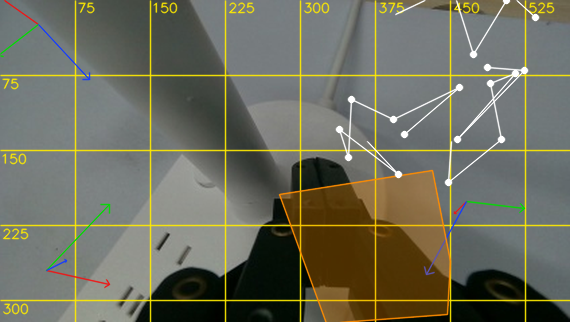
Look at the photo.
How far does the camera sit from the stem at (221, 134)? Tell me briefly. Depth: 7.1 centimetres.
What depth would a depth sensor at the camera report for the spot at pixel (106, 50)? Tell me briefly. Somewhere near 4.7 centimetres.
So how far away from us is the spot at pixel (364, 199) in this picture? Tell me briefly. Estimated at 10.8 centimetres.
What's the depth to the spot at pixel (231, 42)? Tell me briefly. About 21.8 centimetres from the camera.
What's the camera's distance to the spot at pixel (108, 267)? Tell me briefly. The camera is 12.1 centimetres from the spot at pixel (108, 267).
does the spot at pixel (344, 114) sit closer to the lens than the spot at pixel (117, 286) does No
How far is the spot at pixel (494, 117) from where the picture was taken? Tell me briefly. Roughly 14.2 centimetres.
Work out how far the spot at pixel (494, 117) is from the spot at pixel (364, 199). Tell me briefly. Just about 8.8 centimetres.
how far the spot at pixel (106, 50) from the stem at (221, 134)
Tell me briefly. 3.0 centimetres or so.
